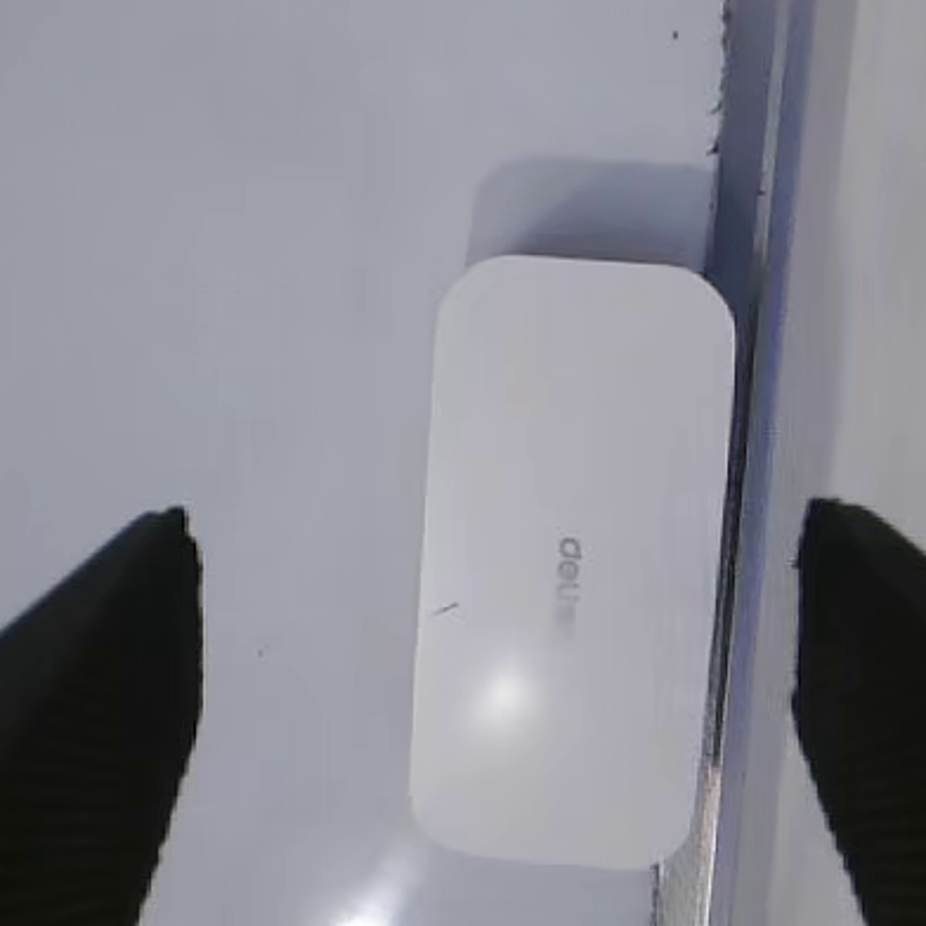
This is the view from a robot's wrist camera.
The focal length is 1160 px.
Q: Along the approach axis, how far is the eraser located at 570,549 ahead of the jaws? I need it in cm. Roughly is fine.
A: 10 cm
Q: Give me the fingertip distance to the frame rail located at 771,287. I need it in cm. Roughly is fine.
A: 15 cm
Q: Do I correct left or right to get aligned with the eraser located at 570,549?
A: right
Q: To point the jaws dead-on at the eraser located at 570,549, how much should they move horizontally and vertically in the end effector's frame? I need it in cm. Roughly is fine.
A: 2 cm right, 6 cm down
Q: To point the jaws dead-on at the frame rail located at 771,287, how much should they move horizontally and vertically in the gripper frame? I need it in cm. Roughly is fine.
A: 6 cm right, 2 cm down
